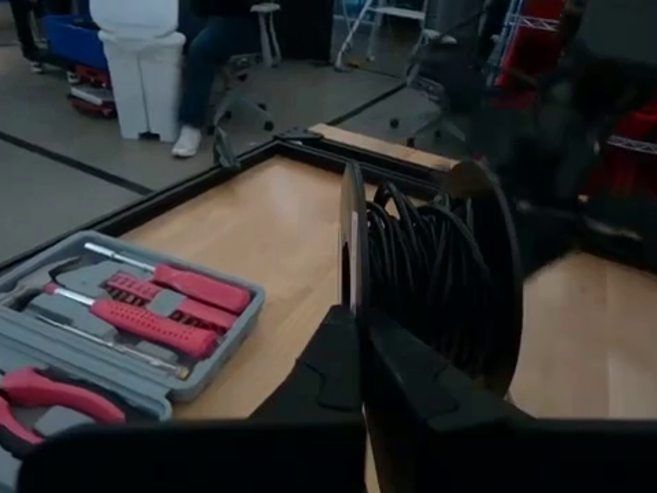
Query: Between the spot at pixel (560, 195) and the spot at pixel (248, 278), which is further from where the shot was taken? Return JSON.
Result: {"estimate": "spot at pixel (248, 278)"}
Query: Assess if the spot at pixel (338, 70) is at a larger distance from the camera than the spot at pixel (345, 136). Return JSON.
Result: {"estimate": true}
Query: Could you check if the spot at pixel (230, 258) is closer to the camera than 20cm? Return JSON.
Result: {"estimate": false}
